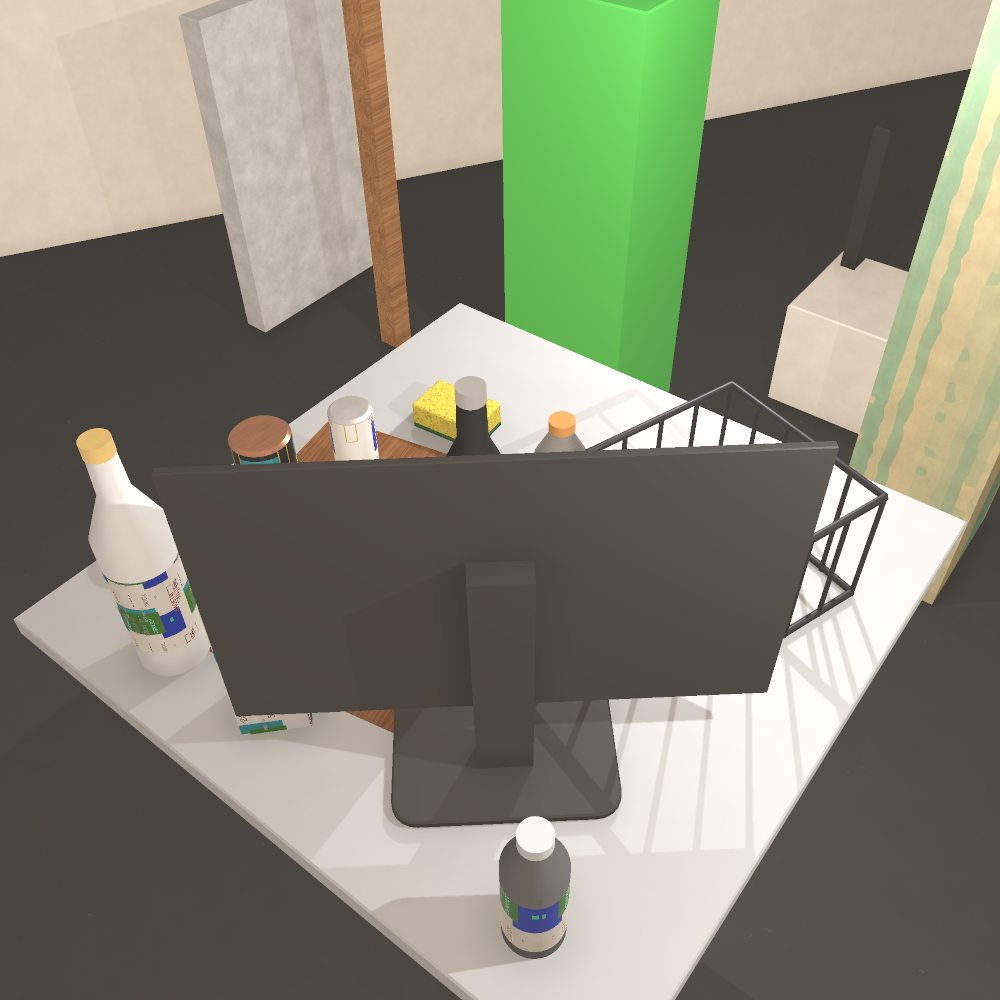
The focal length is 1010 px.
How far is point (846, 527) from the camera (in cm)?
101.8
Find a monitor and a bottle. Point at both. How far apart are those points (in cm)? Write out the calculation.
Monitor: pixel (403, 557), depth: about 80.1 cm
Bottle: pixel (534, 889), depth: about 77.5 cm
Difference in the image plane: about 27.4 cm
Depth difference = 80.1 - 77.5 = 2.6 cm
Total distance = sqrt(difference in the image plane^2 + depth difference^2) = sqrt(27.4^2 + 2.6^2) = 27.5 cm
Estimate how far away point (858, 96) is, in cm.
397.6
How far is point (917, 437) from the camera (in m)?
1.917
